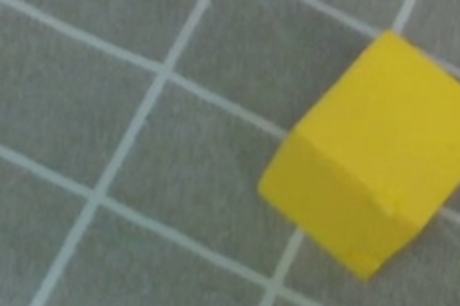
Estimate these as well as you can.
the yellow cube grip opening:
48 mm.
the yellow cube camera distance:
235 mm.
